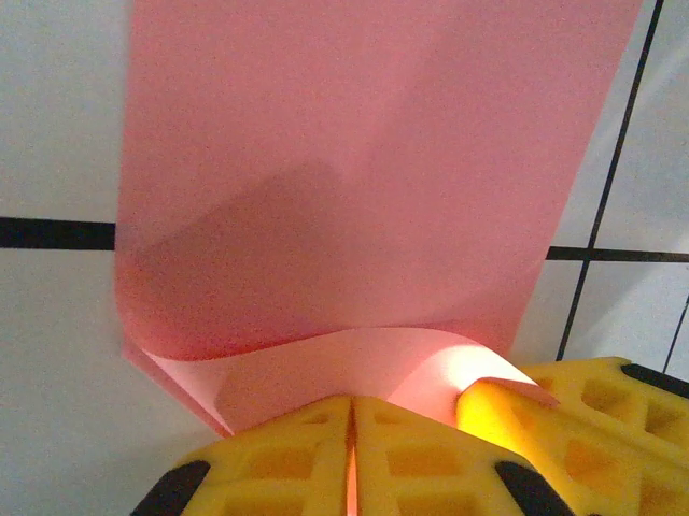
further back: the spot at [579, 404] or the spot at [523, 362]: The spot at [523, 362]
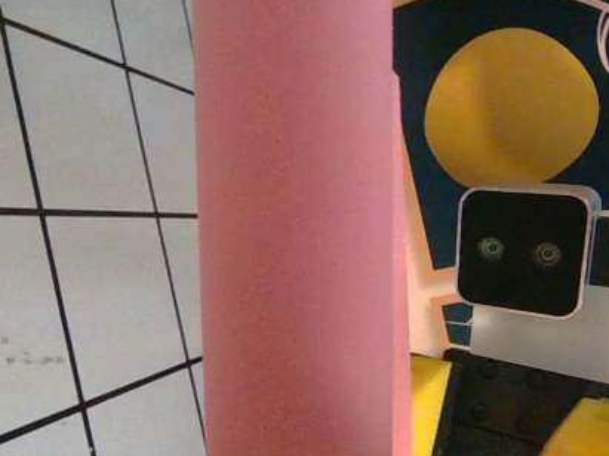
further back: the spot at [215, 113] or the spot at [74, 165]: The spot at [74, 165]
